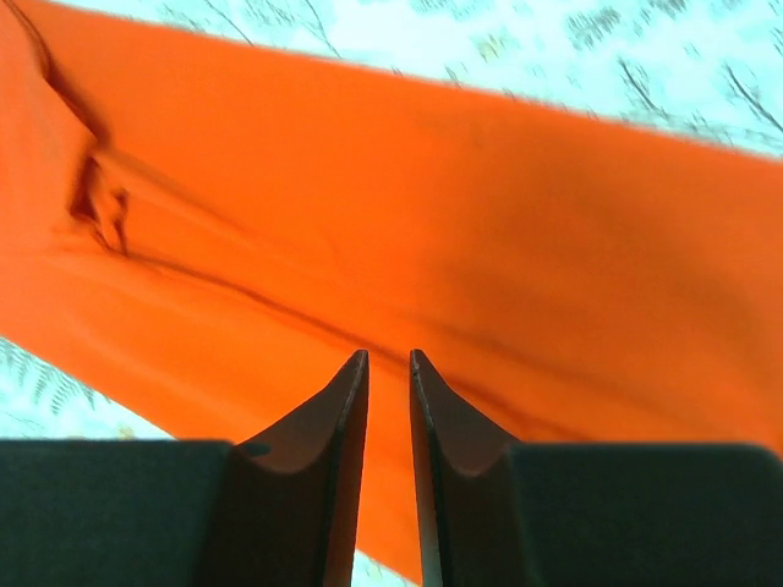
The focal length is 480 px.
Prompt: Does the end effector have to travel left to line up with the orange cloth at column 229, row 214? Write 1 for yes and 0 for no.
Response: 1

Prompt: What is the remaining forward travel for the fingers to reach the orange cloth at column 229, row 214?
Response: About 10.5cm, forward only.

